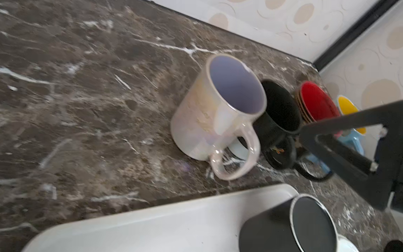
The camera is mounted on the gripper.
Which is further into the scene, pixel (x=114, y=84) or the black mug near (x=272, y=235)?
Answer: Pixel (x=114, y=84).
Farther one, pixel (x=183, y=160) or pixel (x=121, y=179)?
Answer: Pixel (x=183, y=160).
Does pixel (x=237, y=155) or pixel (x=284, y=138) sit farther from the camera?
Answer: Pixel (x=237, y=155).
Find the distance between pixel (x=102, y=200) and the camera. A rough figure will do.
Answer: 26 centimeters.
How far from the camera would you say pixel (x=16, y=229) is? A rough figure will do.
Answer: 22 centimeters.
